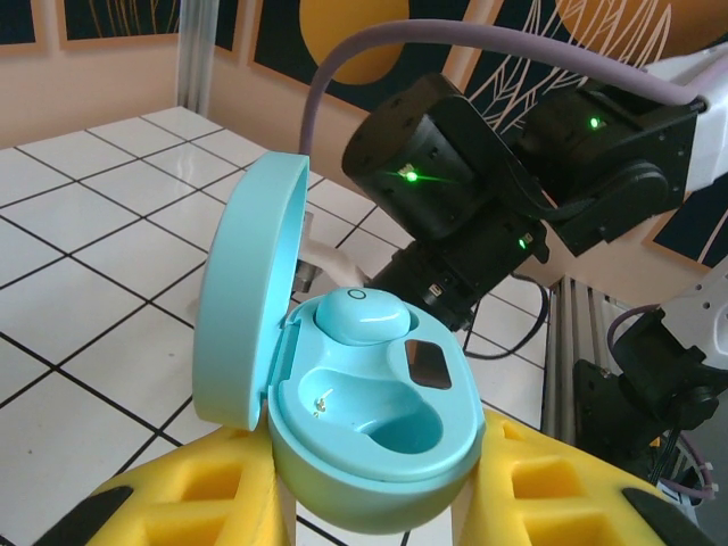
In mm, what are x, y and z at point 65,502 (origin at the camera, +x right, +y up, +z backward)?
(-190, -145, -285)

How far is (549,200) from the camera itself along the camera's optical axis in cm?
24.7

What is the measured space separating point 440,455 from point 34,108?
70.4cm

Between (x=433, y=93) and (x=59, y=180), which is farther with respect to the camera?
(x=59, y=180)

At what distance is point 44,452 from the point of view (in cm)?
30.3

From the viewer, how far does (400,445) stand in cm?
8.3

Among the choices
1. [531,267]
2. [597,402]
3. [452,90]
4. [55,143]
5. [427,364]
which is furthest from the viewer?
[531,267]

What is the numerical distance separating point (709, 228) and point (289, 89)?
0.678 meters

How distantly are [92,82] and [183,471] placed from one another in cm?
73.0

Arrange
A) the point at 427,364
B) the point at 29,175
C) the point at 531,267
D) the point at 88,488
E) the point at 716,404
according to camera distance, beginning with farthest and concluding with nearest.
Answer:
the point at 531,267 → the point at 29,175 → the point at 716,404 → the point at 88,488 → the point at 427,364

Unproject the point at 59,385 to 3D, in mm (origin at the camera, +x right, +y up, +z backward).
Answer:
(-232, -84, -342)

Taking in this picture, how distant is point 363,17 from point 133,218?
44.5 centimetres

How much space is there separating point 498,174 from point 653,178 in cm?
7.2

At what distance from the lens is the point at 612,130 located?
0.225 meters

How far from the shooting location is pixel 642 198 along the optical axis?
222 mm

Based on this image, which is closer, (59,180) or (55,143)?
(59,180)

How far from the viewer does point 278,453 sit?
0.244 ft

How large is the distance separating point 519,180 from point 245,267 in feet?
0.639

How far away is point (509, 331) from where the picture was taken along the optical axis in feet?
1.885

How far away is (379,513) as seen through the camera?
0.234ft

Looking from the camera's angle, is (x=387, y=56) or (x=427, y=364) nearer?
(x=427, y=364)

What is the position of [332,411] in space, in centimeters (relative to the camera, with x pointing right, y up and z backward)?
(-0.5, -2.4, -8.0)

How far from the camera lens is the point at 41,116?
1.915 feet
